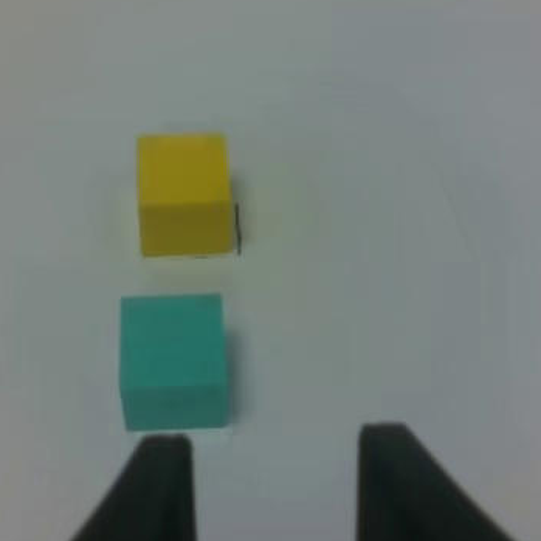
Edge to edge, the teal-green cube at (172, 354) spans 40 mm.
The yellow cube at (186, 189) is roughly 39 mm across.
The straight-line distance between the yellow cube at (186, 189) and the teal-green cube at (172, 354) is 81 mm.
